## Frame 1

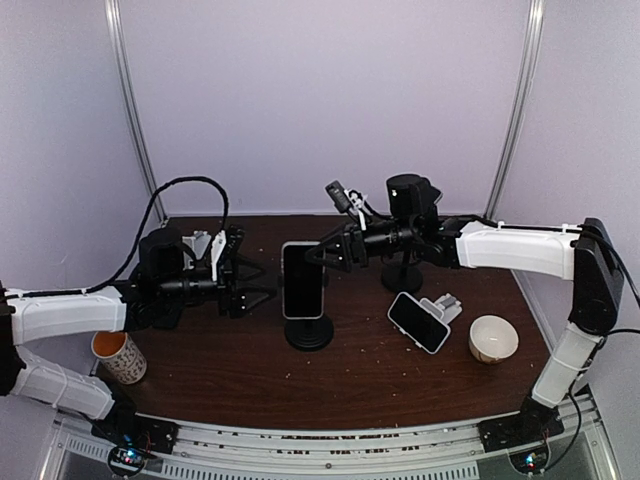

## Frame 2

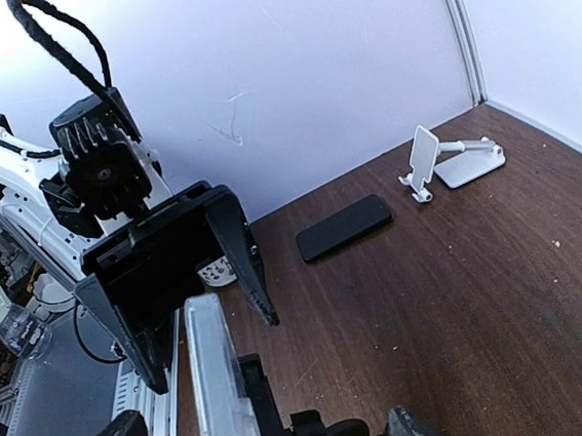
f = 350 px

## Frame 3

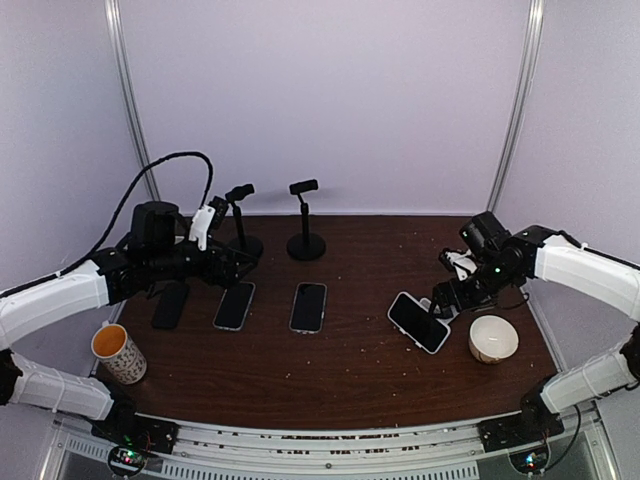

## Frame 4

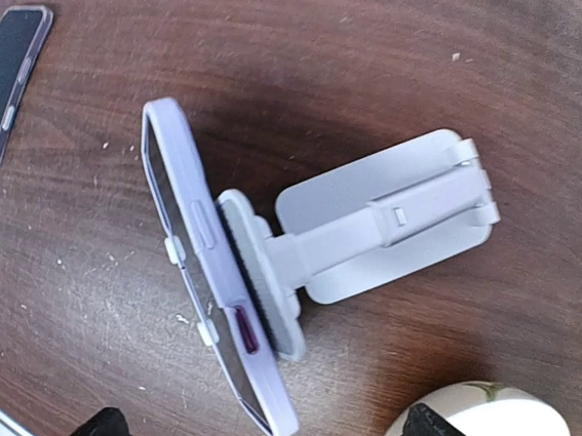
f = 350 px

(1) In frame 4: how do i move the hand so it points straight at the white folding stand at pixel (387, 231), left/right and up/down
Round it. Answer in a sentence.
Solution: Go 2 inches to the right and 1 inch up.
